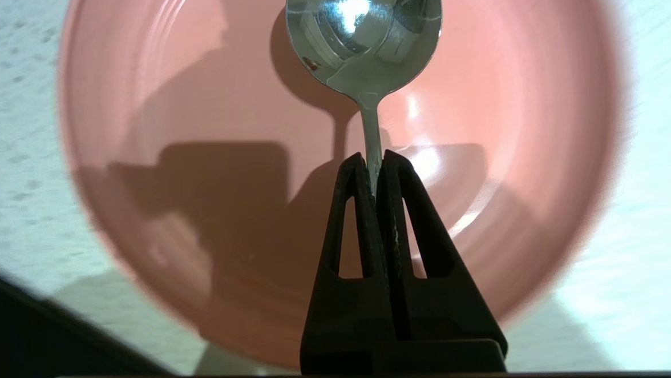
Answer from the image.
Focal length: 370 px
How far from the camera would you say the surface at column 88, row 41 is?
A) 14 centimeters
B) 9 centimeters
Answer: A) 14 centimeters
How far away does the round pink dish at pixel column 162, row 120 sit from the point where this was shot?
A) 15 centimeters
B) 32 centimeters
Answer: A) 15 centimeters
please estimate depth for the surface at column 152, row 293
A) 7 centimeters
B) 15 centimeters
Answer: B) 15 centimeters
Say the depth of the surface at column 312, row 246.
A) 9 centimeters
B) 15 centimeters
Answer: B) 15 centimeters
Quick sanity check: the surface at column 172, row 364 more than 29 centimeters out from the camera?
A) Yes
B) No
Answer: B) No
